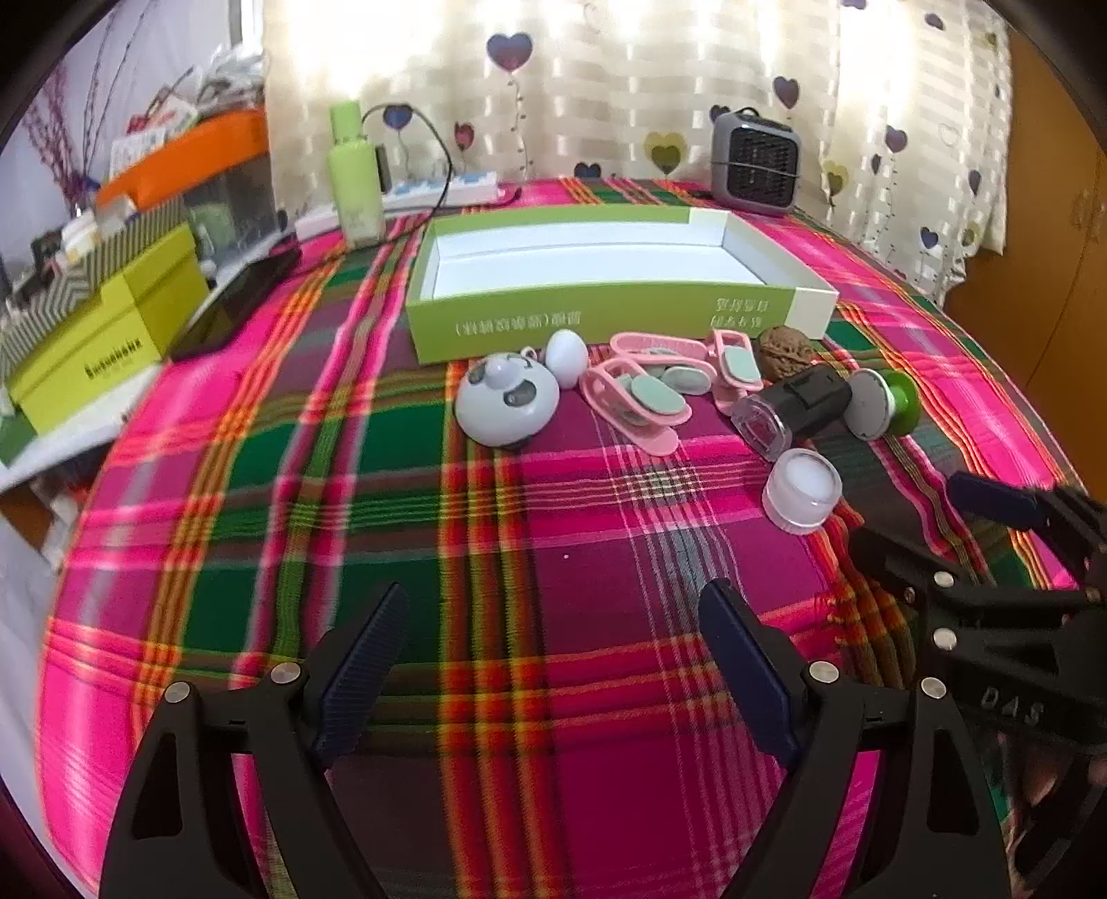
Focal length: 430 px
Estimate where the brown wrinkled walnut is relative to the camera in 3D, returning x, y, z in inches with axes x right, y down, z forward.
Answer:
(4.4, -2.3, 7.0)
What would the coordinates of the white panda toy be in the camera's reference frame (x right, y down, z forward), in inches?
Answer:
(-0.6, -1.1, 6.3)
